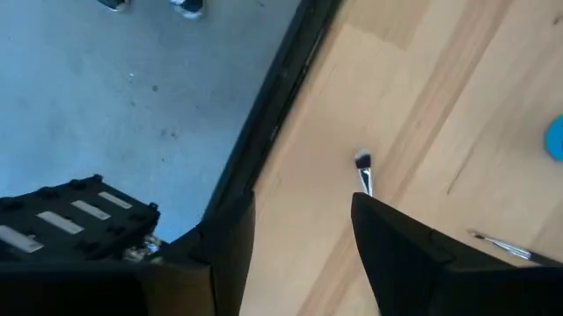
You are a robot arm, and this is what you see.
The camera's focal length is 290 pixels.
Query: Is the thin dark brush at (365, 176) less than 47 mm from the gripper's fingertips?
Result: No.
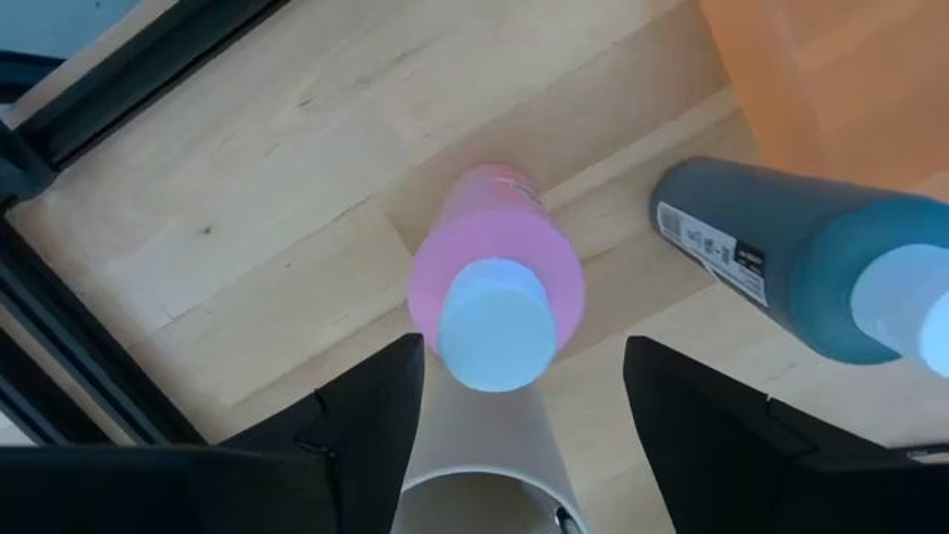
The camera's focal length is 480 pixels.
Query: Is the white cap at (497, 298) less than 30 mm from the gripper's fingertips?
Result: Yes.
